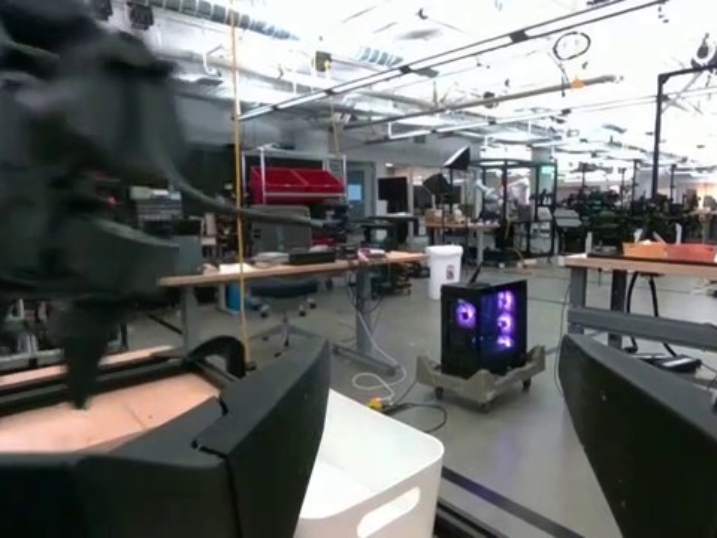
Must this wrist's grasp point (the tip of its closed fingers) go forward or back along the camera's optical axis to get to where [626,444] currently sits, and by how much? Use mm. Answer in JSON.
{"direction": "back", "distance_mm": 31}

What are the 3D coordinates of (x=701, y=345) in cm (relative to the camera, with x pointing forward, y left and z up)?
(204.8, -154.5, -34.7)

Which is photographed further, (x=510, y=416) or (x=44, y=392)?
(x=510, y=416)

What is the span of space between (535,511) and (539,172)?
13.202ft

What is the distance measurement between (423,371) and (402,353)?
609mm

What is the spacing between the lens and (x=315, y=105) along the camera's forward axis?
5.007 m

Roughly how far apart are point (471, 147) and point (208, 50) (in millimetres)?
2651

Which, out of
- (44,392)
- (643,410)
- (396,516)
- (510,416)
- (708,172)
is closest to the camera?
(643,410)

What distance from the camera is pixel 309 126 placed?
5026mm

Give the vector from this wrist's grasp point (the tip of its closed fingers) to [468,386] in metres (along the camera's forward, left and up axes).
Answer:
(2.226, -0.523, -0.556)

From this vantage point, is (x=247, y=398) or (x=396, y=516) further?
(x=396, y=516)

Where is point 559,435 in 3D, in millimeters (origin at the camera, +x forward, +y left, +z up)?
(2041, -880, -729)

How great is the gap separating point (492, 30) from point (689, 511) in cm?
448.1

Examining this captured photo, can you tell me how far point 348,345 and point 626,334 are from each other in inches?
66.88

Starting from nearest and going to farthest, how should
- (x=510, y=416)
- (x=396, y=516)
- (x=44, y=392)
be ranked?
(x=396, y=516)
(x=44, y=392)
(x=510, y=416)

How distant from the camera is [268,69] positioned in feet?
14.891

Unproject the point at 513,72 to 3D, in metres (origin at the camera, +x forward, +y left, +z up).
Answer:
(4.748, -1.560, 1.975)

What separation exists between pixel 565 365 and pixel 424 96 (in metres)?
5.273

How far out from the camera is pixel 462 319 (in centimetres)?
241.9

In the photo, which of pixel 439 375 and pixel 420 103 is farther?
pixel 420 103

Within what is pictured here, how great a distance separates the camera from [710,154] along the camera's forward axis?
413.8 cm

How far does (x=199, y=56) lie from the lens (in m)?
4.174

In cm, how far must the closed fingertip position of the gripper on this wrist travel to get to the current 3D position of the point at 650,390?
4.5

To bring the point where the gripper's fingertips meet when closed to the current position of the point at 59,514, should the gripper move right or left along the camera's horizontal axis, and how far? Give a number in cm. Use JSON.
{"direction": "left", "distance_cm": 4.1}

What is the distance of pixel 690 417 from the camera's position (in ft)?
0.206

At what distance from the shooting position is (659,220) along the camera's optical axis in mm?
2125

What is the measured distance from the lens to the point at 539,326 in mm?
3336
